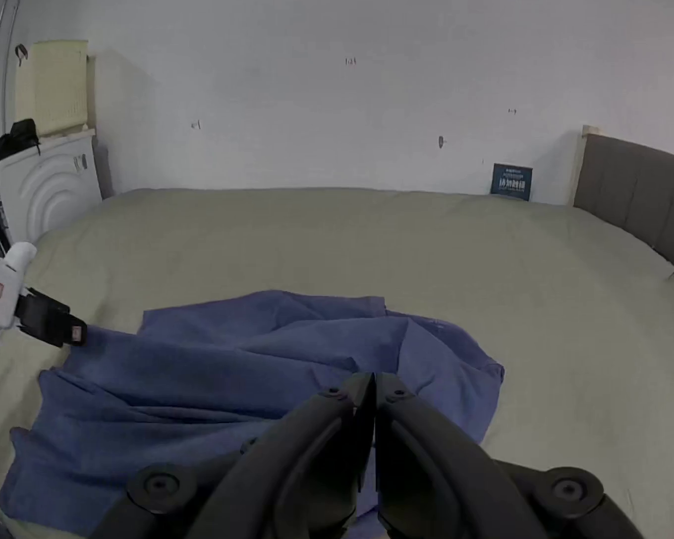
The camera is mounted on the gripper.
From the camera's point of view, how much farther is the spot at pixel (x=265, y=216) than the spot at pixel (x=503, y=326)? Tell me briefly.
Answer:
Something like 39.0 cm.
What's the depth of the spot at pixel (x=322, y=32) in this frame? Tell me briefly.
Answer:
About 74.7 cm from the camera.
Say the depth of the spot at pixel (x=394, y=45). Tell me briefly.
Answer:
Roughly 74.1 cm.
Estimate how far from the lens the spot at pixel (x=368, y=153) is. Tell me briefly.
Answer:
It's about 95.2 cm away.
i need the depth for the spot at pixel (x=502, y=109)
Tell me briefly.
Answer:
That's 78.6 cm.
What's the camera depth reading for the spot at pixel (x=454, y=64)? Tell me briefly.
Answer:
It's roughly 73.9 cm from the lens.
